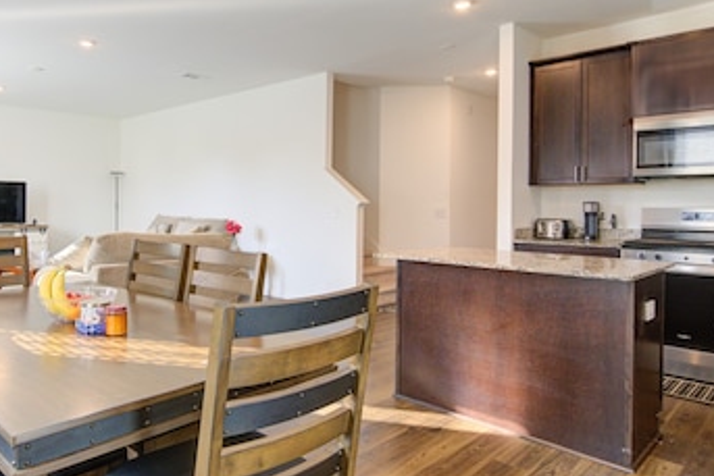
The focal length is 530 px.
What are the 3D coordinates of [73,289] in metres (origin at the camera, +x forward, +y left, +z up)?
(1.85, 1.07, -0.20)

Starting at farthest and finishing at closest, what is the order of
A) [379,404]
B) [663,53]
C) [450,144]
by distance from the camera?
[450,144] → [663,53] → [379,404]

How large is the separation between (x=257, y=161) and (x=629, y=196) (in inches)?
154

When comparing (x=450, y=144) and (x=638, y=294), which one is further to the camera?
(x=450, y=144)

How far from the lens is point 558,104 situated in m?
4.65

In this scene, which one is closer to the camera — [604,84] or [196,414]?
[196,414]

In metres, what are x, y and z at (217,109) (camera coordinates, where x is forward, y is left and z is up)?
(6.95, 1.93, 1.77)

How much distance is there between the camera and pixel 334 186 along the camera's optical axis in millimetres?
5802

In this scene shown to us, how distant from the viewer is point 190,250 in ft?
7.93

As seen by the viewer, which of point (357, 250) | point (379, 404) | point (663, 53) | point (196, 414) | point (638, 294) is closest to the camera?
point (196, 414)

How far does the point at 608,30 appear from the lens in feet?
15.3

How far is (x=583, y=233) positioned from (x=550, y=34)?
1698mm

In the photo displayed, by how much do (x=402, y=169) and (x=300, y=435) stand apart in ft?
19.7

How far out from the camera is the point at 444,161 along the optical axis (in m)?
7.18

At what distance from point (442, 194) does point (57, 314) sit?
5.81 m

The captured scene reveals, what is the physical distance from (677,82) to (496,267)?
233 centimetres

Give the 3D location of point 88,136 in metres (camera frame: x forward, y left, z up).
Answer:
(8.06, 4.46, 1.69)

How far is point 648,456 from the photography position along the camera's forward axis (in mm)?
2908

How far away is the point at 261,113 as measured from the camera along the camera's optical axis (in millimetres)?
6463

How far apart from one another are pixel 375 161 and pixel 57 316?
5382 millimetres

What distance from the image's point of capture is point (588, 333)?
2795 millimetres

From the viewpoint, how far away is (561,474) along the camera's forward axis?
265cm

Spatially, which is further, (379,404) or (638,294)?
(379,404)
